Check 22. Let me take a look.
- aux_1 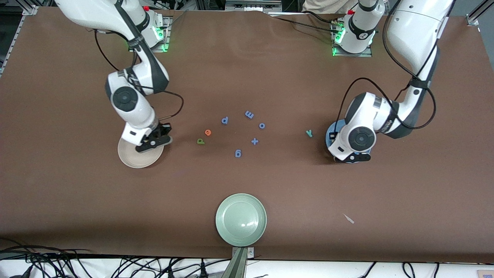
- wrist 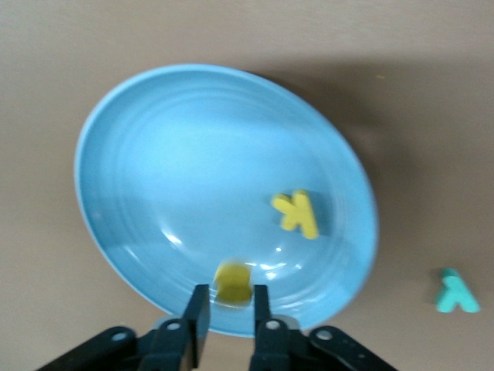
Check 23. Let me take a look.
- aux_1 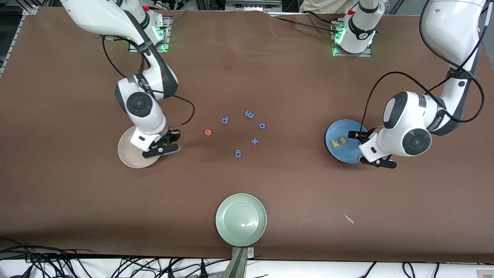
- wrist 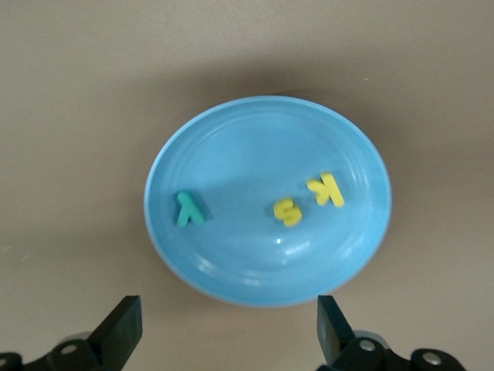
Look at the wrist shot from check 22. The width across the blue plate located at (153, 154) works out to 19.1 cm.
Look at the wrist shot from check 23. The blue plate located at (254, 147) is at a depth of 23.6 cm.
